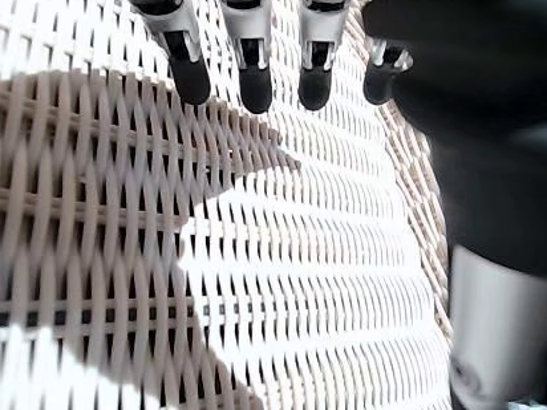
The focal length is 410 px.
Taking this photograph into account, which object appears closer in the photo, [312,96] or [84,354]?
[84,354]

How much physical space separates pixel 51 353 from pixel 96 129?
0.068 meters

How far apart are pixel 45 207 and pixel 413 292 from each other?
182mm

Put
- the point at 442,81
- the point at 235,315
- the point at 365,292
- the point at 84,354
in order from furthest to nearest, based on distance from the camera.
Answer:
the point at 365,292
the point at 235,315
the point at 84,354
the point at 442,81

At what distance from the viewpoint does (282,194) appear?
0.184 metres

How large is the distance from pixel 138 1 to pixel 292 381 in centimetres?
12.8

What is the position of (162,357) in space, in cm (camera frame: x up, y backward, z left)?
(-4.3, -11.6, 3.1)

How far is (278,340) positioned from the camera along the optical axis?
15.0 centimetres

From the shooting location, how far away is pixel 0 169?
0.345 ft

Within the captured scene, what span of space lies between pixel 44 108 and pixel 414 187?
207 mm

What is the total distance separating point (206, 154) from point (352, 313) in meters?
0.094

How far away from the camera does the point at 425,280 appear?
235 millimetres

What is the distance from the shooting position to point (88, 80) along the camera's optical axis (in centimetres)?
13.7

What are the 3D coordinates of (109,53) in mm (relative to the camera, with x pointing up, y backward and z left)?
(54, -148, 58)

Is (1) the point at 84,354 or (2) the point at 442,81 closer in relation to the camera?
(2) the point at 442,81

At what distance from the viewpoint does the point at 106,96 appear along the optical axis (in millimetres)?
139

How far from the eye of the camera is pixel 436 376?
0.204 m

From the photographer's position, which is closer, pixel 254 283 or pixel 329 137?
pixel 254 283

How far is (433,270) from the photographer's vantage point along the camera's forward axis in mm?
243

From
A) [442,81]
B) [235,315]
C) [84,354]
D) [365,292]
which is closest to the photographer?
[442,81]

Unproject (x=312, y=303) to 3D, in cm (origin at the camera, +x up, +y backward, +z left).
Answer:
(-4.1, -17.0, -1.6)

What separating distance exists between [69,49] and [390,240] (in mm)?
175

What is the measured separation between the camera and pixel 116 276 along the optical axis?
11.6 centimetres
